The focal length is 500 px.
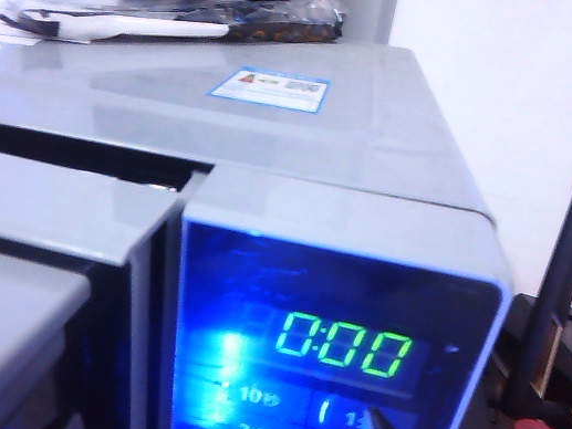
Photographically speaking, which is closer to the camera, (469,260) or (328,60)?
(469,260)

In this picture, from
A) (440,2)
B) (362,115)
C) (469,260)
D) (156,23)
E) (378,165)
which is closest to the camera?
(469,260)

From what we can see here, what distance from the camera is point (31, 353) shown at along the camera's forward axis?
0.284 ft

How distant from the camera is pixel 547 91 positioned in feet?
1.634

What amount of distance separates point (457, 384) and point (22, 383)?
0.099m

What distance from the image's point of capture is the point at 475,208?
0.466 ft

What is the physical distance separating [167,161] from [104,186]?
0.026m

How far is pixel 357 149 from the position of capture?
17.0 cm

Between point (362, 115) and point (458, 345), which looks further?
point (362, 115)

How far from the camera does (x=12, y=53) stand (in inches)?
8.55

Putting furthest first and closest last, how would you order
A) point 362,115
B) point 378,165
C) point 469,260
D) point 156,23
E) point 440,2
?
1. point 440,2
2. point 156,23
3. point 362,115
4. point 378,165
5. point 469,260

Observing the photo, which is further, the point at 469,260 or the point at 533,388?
the point at 533,388

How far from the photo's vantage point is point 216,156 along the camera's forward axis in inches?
5.88

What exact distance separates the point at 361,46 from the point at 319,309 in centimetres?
28.5

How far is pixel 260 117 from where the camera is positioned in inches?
7.32

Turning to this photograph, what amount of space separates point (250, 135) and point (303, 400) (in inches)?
3.34

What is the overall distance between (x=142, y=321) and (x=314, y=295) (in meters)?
0.042

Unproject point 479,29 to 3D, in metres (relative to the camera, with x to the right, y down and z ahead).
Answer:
(0.180, -0.173, 0.479)

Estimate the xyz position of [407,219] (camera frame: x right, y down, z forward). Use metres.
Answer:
(0.032, 0.001, 0.132)

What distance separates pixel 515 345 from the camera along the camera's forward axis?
1.343 ft

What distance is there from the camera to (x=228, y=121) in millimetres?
177

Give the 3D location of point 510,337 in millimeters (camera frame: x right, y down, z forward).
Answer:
(183, 101, 418)

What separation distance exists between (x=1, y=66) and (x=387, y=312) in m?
0.177
